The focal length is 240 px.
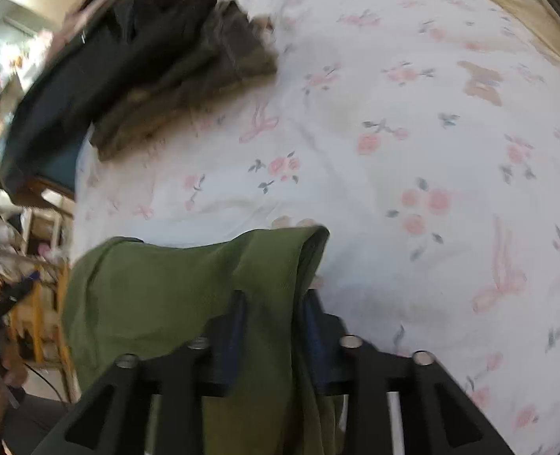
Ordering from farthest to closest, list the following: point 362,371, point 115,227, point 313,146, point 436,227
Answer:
point 115,227 > point 313,146 > point 436,227 > point 362,371

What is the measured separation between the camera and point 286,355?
10.5 centimetres

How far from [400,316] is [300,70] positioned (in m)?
0.268

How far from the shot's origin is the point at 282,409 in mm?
95

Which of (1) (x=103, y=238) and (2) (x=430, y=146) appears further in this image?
(1) (x=103, y=238)

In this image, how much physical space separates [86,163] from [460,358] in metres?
0.687

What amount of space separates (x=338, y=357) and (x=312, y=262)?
58mm

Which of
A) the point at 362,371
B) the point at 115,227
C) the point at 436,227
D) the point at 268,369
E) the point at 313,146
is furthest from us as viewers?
the point at 115,227

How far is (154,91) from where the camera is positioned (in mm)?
272

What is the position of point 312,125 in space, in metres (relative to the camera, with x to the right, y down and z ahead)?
(0.032, -0.098, 0.216)

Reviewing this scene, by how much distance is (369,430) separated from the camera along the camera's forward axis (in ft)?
0.136

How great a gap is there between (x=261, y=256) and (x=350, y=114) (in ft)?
0.523

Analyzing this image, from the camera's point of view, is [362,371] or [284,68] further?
[284,68]

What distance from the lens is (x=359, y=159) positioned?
7.39 inches

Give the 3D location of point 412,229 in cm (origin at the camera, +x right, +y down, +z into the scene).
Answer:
(9.6, 0.1, 15.7)

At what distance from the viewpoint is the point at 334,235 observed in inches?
7.13

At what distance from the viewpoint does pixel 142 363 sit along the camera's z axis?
0.221ft

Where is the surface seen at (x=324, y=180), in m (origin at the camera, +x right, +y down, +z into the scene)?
(0.037, -0.039, 0.198)

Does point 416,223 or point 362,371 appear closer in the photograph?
point 362,371

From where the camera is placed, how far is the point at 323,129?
0.210 metres

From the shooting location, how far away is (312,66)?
0.231m

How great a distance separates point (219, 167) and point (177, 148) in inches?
3.81

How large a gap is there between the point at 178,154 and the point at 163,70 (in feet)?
0.426
